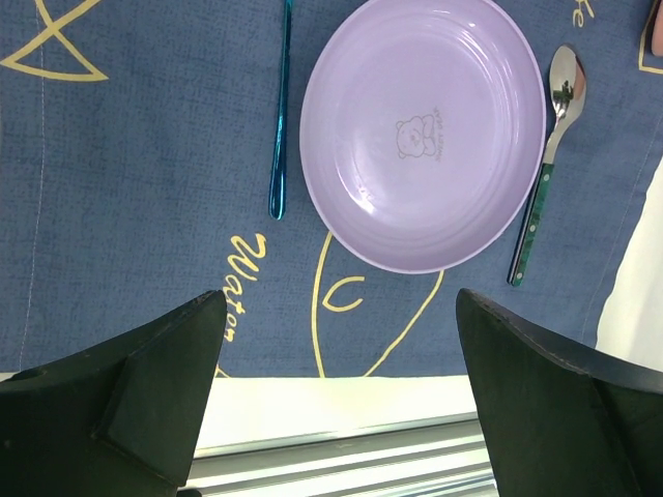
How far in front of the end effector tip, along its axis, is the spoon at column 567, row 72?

24.9 cm

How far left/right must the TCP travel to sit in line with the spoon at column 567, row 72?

right by 18.9 cm

